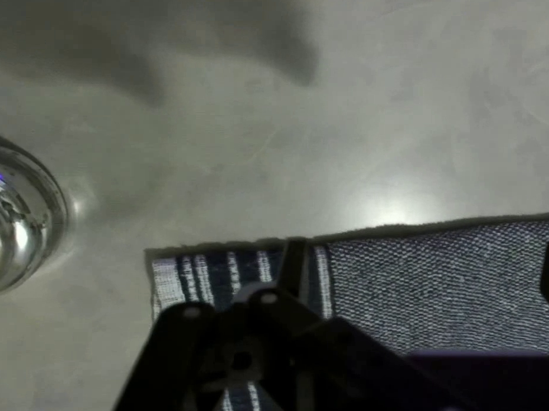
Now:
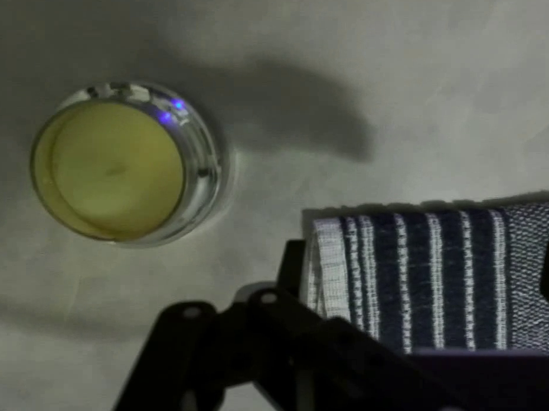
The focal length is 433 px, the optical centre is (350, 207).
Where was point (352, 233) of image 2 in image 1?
[187, 272]
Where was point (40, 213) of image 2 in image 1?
out of view
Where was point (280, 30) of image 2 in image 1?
[108, 91]
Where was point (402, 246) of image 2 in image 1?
[235, 281]
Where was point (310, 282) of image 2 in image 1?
[155, 311]
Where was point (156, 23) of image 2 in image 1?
out of view
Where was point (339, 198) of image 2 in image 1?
[178, 238]
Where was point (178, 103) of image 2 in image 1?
out of view
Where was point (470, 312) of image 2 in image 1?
hidden
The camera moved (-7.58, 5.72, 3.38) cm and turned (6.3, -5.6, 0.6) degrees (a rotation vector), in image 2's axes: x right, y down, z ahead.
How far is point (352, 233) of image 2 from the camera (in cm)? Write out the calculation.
In image 1: (187, 272)
Lens distortion: small
Corrected for the turn = (187, 272) rotated by (-6.3, 5.6, -0.6) degrees = (232, 320)
Parallax in x = 232 - 352 = -120 px
Pixels from centre = 232 - 350 = -118 px
Depth = (focal length × move right - pixels from centre × move ahead) / parallax = (433 × (-7.58) - (-118) × 3.38) / (-120) = (-3282.14 - (-398.84)) / (-120) = -2883.3 / (-120) = 24.0 cm
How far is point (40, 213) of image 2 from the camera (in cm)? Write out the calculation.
In image 1: out of view, so can't triangulate
Depth by eye ≈ 23.0 cm
